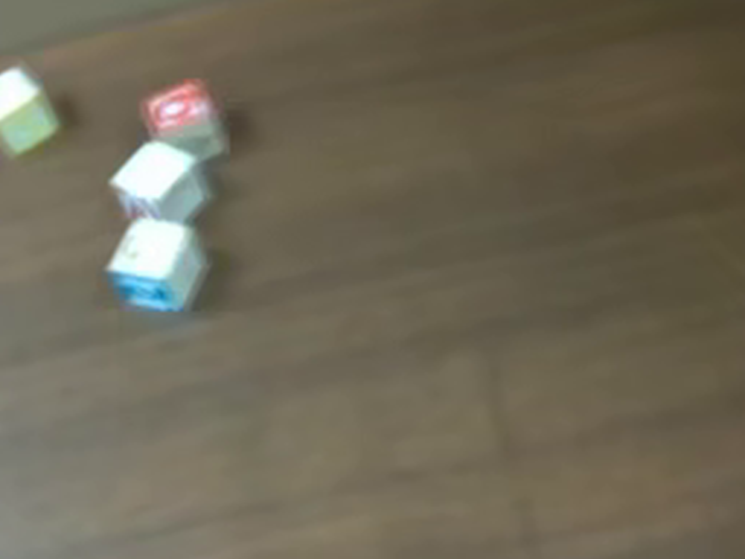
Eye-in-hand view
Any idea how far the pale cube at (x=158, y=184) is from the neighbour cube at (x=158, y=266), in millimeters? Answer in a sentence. The distance from the pale cube at (x=158, y=184) to the neighbour cube at (x=158, y=266) is 49 millimeters.
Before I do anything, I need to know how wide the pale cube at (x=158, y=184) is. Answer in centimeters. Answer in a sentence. To fit around the pale cube at (x=158, y=184), the fingers should spread 4.1 centimeters.
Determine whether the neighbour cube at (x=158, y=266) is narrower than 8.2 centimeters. Yes.
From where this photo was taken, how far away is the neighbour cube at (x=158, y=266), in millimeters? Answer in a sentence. The neighbour cube at (x=158, y=266) lies at roughly 434 millimeters from the camera.
